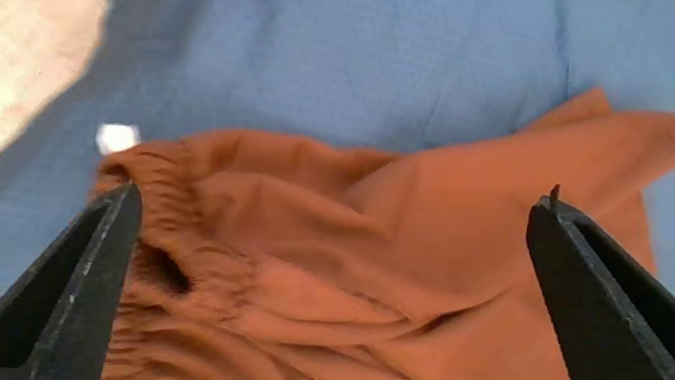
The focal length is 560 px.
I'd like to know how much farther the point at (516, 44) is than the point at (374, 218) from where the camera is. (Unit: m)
0.11 m
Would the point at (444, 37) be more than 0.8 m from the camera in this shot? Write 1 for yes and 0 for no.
0
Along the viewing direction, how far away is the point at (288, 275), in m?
0.27 m
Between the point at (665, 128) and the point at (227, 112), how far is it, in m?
0.36 m
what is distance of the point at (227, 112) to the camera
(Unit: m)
0.33 m
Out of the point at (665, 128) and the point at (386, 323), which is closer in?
the point at (386, 323)
